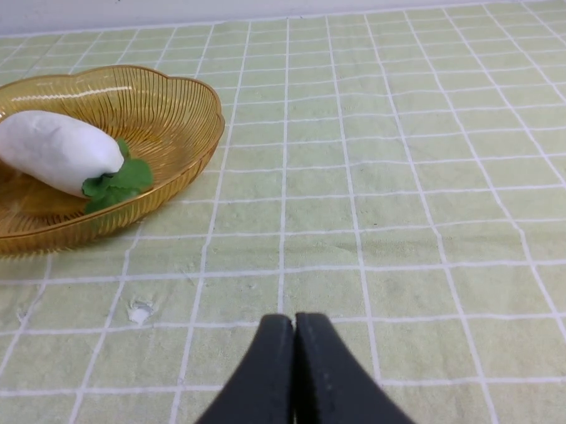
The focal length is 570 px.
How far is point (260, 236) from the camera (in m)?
0.369
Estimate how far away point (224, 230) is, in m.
0.377
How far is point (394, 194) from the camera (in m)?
0.394
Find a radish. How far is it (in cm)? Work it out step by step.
Location: (51, 144)
Edge pixels: (55, 187), (93, 125)
Size in the image = √((93 - 55)² + (187 - 125)²) = 73 px
Actual size ≈ 5.1 cm
Depth = focal length × actual size / size in the image = 570 × 5.1 / 73 = 39.8 cm
